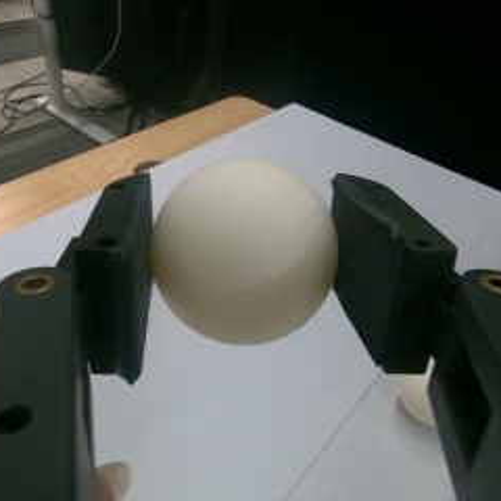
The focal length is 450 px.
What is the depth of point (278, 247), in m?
0.10
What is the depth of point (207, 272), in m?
0.10
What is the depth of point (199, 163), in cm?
50.8
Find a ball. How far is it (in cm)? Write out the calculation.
Location: (245, 249)
Opposite edges: (153, 251), (337, 251)
Size in the image = 337 − 153 = 184 px
Physical size ≈ 4.2 cm
Distance = focal length × physical size ÷ size in the image = 450 × 4.2 ÷ 184 = 10.3 cm
